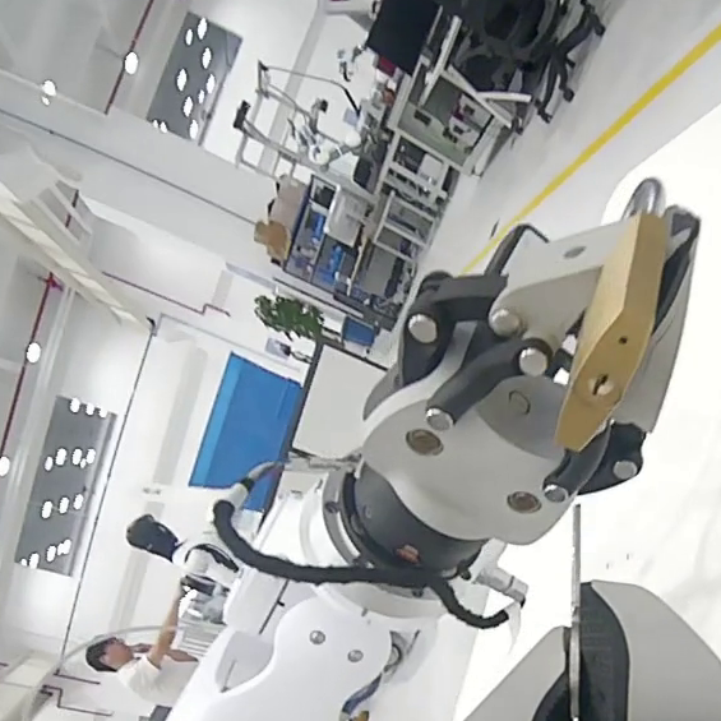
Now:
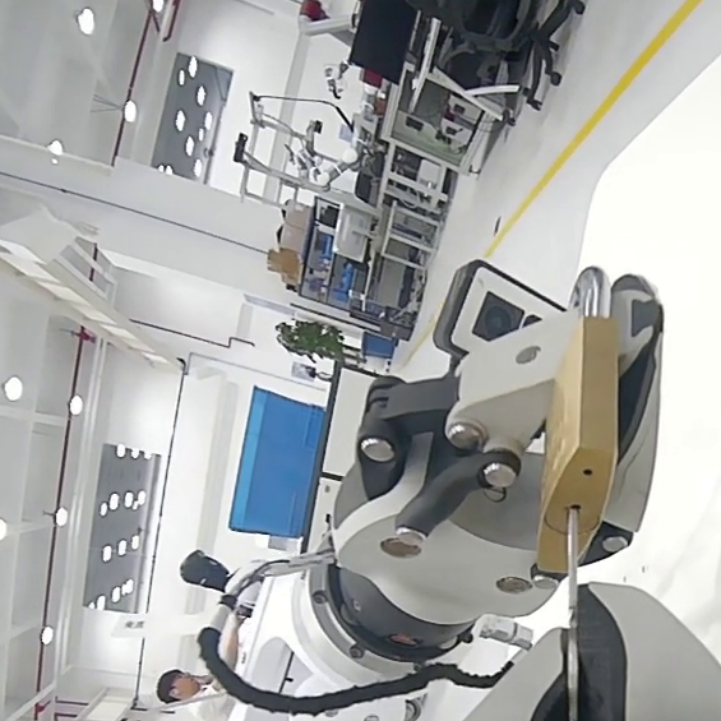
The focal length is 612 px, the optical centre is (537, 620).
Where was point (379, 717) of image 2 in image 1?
[363, 654]
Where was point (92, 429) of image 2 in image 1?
[47, 379]
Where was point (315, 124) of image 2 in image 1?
[321, 103]
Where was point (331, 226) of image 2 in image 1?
[324, 206]
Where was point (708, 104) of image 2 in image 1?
out of view
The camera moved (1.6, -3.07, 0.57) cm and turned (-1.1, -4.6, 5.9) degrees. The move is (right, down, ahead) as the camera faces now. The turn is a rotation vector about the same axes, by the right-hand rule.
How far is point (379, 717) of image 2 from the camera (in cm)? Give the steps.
In image 1: (363, 654)
Lens distortion: small
Without the rotation = (363, 654) rotated by (1.1, 4.6, -5.9) degrees = (419, 657)
Shift in y = 657 - 717 = -60 px
Pixels from centre = 657 - 620 = 37 px
Depth = (focal length · move down - pixels from centre · move ahead) / shift = (612 · (-3.07) - 37 · 0.57) / (-60) = (-1878.84 - 21.09) / (-60) = -1899.93 / (-60) = 31.7 cm
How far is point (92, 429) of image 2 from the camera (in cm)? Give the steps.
In image 1: (47, 379)
Lens distortion: too large to triangulate
Depth ≈ 600.6 cm
